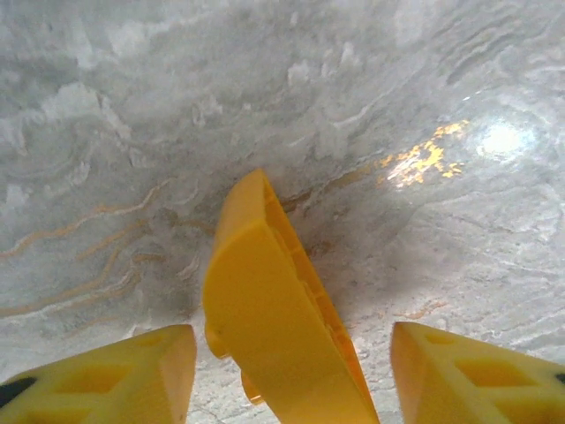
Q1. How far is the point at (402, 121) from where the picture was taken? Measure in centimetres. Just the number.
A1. 8.3

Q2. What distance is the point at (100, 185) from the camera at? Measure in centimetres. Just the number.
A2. 8.4

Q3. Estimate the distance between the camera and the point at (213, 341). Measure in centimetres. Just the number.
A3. 7.3

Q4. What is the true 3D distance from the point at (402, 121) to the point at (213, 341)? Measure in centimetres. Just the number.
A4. 6.6

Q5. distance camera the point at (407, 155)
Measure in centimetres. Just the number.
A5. 8.7

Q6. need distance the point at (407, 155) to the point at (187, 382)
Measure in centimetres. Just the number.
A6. 8.0

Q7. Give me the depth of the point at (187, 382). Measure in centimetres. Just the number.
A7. 8.8

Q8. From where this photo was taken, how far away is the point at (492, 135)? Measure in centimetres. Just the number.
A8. 8.6

